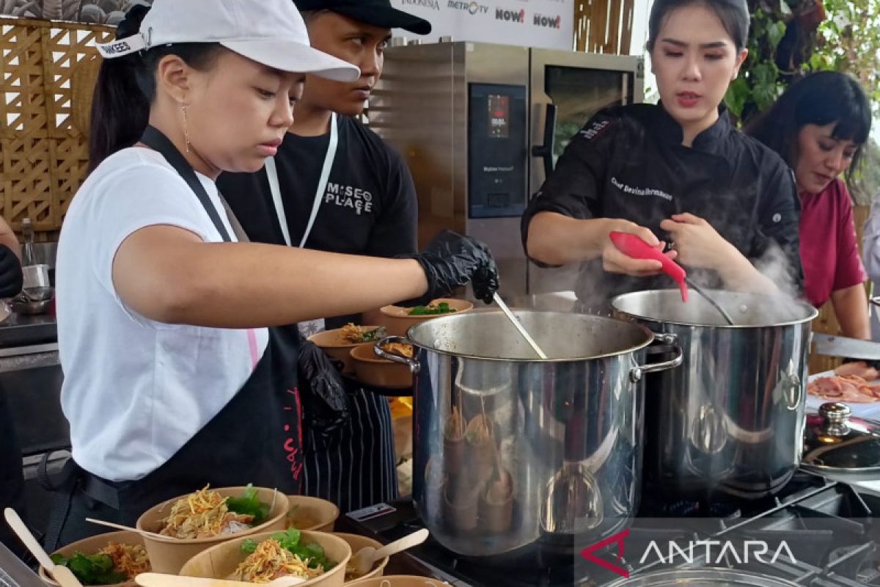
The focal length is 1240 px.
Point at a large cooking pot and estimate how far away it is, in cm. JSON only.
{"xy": [526, 429], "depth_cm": 152.4}
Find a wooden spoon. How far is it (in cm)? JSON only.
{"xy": [132, 530], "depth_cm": 155.6}
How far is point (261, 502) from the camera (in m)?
1.61
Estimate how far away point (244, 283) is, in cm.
162.4
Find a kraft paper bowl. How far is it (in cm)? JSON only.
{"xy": [192, 547], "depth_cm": 147.0}
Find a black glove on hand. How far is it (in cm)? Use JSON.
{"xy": [457, 267], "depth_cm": 181.7}
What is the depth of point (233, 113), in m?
1.83
